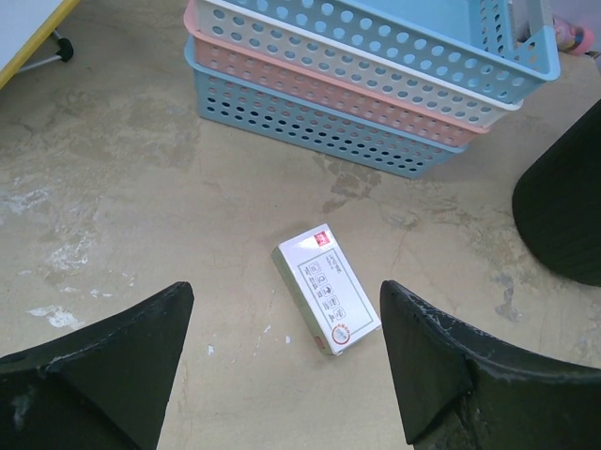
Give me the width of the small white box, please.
2.4 in.
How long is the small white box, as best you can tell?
4.3 in.
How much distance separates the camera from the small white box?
13.1 in.
